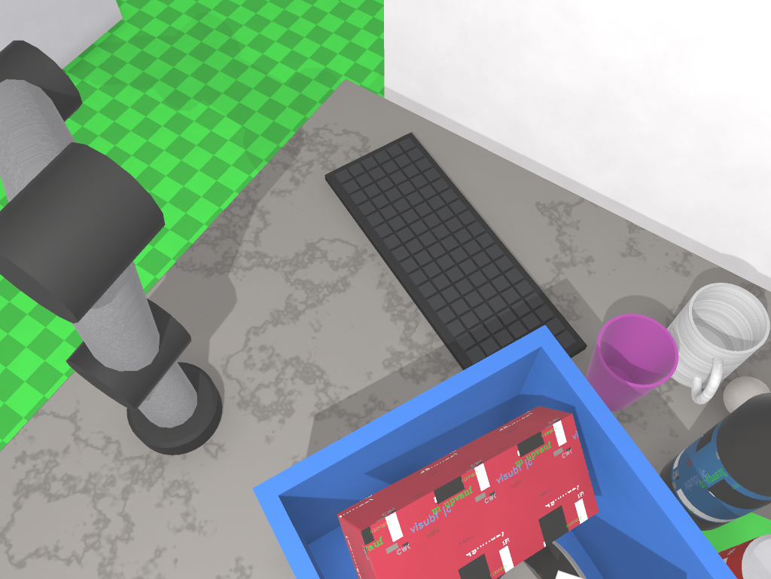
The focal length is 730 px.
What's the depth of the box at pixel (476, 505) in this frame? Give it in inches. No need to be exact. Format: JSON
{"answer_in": 20}

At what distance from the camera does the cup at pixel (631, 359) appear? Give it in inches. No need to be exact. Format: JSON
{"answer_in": 31}

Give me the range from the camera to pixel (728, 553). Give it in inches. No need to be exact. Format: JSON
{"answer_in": 25}

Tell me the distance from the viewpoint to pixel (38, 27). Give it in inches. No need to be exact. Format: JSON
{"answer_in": 69}

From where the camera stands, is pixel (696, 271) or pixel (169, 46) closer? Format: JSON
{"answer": "pixel (696, 271)"}

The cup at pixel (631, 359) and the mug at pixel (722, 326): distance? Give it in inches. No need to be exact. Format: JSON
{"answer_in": 5}

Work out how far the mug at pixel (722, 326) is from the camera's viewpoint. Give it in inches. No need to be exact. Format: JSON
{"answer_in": 32}

